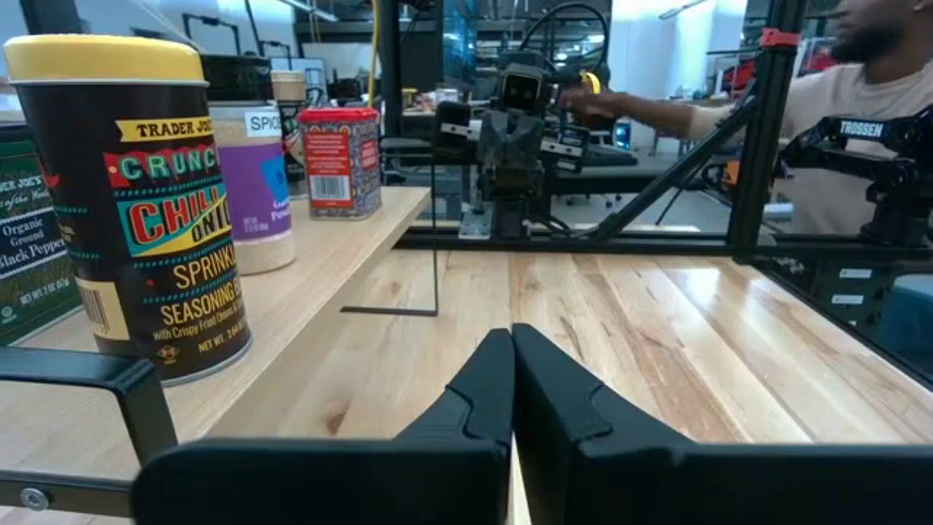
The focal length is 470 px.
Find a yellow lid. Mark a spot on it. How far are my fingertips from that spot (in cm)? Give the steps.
Where the fingertips would meet: pixel (514, 349), depth ≈ 11.0 cm
Yellow lid: pixel (47, 57), depth ≈ 12.8 cm
Ahead = object depth - fingertip depth = 12.8 - 11.0 = 1.8 cm
Right of the fingertips ≈ -12.6 cm
Down from the fingertips ≈ -7.6 cm
Total distance = sqrt(ahead^2 + right^2 + down^2) = sqrt(1.8^2 + (-12.6)^2 + (-7.6)^2) = 14.8 cm
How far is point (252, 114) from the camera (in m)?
0.236
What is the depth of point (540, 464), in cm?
7.5
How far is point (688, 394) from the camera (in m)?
0.374
